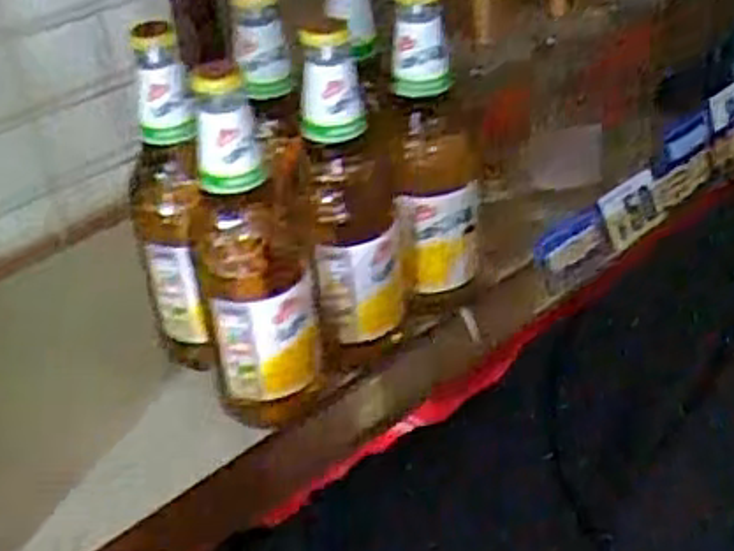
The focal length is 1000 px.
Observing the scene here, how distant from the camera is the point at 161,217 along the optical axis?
0.619 metres

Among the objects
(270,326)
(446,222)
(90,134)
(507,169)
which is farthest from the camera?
(90,134)

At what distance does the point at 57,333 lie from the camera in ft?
2.492

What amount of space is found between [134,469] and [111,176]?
0.986 ft

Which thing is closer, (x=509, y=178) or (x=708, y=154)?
(x=509, y=178)

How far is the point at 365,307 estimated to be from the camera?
25.54 inches

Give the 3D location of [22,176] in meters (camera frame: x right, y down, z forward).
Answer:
(-0.274, -0.078, 0.803)

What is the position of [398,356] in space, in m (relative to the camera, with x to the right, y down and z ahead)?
(0.022, 0.055, 0.680)

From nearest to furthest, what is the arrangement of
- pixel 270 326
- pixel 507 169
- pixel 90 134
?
pixel 270 326 < pixel 507 169 < pixel 90 134

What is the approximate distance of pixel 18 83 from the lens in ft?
2.464

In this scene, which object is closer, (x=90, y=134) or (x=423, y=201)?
(x=423, y=201)

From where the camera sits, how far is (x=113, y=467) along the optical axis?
2.069 ft

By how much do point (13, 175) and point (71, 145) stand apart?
51mm

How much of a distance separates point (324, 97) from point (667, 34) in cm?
32.6

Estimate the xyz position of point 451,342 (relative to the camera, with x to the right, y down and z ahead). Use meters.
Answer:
(0.059, 0.047, 0.699)

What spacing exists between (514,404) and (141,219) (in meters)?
0.295

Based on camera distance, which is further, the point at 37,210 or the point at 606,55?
the point at 37,210

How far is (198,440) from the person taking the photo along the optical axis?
0.665 meters

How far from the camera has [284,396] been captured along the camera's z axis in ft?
2.083

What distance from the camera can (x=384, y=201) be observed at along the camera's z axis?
0.620m

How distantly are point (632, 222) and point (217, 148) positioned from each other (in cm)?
38.8

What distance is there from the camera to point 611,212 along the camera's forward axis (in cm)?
77.9

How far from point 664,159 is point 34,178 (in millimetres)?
509
